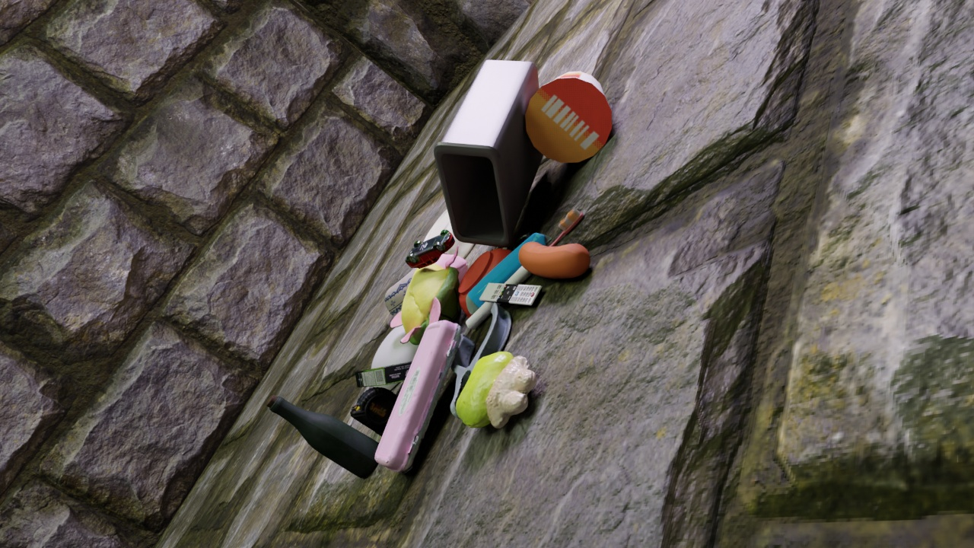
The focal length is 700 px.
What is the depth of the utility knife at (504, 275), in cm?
97.4
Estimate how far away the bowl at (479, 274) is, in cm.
104.5
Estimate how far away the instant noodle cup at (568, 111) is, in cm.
105.8
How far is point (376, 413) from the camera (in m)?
1.013
